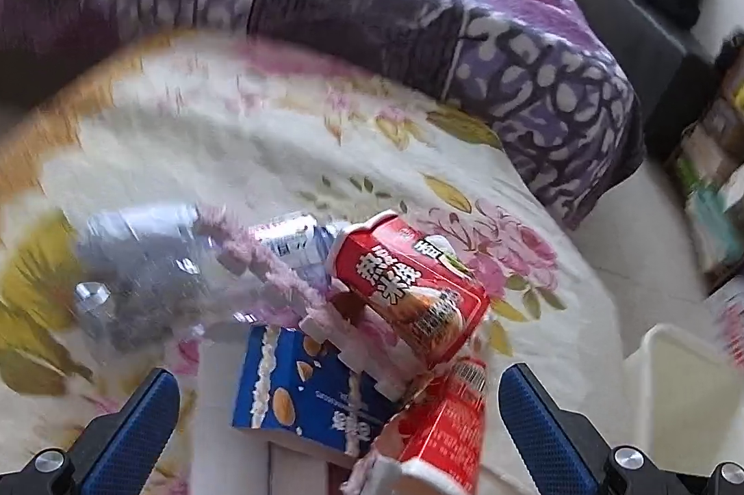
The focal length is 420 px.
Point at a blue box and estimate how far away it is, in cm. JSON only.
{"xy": [311, 401], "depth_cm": 19.3}
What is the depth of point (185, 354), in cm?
24.6
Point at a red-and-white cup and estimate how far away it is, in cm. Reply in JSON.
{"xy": [447, 442], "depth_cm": 17.7}
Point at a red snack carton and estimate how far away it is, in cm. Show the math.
Position in the image: (410, 288)
Edge pixels: (354, 227), (469, 336)
Size in the image = √((469 - 354)² + (336 - 227)²) = 158 px
Physical size ≈ 8.3 cm
Depth = focal length × physical size / size in the image = 420 × 8.3 / 158 = 22.1 cm
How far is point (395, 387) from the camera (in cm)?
22.6
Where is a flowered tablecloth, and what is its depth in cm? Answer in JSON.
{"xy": [225, 148], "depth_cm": 34.2}
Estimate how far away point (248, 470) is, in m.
0.20
